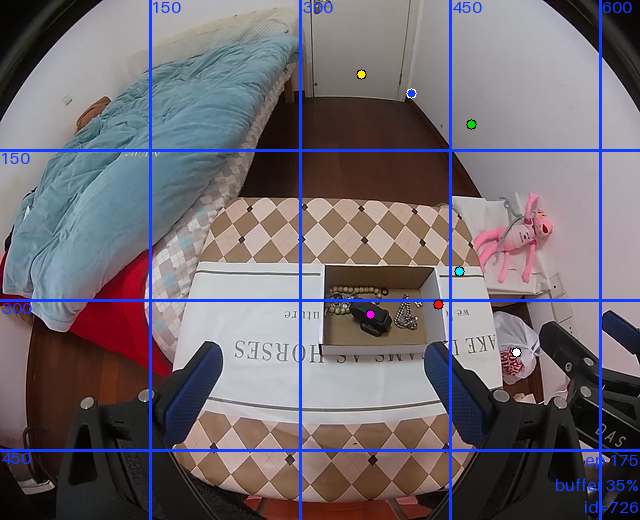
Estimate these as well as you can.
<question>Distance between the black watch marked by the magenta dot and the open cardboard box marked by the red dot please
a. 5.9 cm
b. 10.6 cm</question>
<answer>b</answer>
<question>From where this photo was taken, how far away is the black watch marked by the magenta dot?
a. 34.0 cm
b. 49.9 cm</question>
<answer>a</answer>
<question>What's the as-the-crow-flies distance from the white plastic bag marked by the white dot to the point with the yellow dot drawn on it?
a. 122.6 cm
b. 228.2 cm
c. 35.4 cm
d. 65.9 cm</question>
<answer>b</answer>
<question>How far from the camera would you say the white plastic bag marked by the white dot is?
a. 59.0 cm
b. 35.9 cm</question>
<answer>a</answer>
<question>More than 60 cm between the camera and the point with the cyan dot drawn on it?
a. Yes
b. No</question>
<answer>b</answer>
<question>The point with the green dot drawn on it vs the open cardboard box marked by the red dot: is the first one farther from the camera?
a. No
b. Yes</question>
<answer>b</answer>
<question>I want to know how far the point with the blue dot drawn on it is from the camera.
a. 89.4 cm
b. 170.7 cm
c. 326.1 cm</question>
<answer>b</answer>
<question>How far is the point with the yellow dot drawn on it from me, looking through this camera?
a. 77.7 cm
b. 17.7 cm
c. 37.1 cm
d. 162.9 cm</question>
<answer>d</answer>
